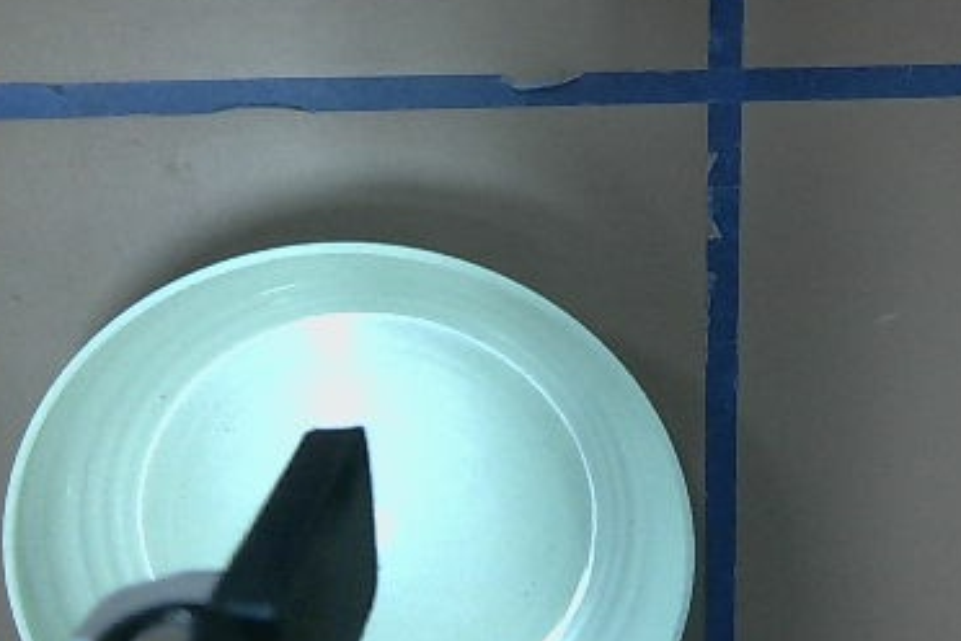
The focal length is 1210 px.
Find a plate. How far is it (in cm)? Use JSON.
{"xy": [530, 492], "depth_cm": 36.8}
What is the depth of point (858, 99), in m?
0.35
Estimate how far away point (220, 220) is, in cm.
34.9
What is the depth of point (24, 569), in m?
0.34
